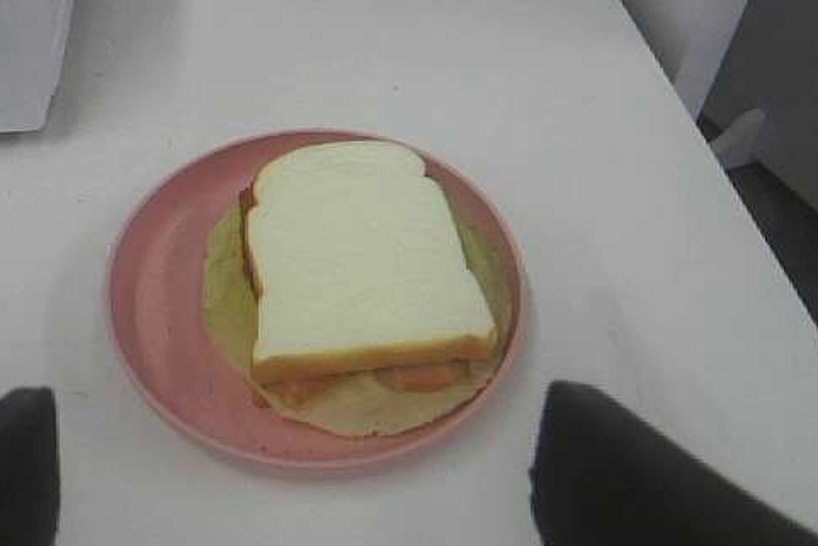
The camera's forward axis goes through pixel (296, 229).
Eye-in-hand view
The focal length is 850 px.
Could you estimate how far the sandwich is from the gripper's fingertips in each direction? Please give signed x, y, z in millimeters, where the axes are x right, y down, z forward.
(29, 3, 262)

